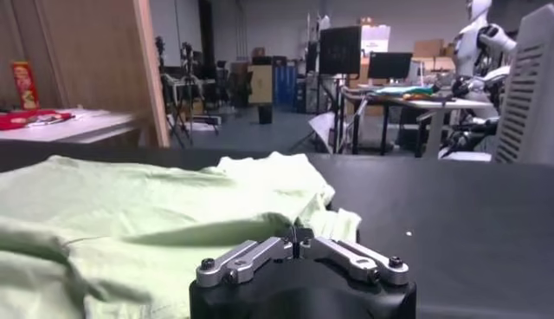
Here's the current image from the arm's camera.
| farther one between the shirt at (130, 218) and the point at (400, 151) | The point at (400, 151). |
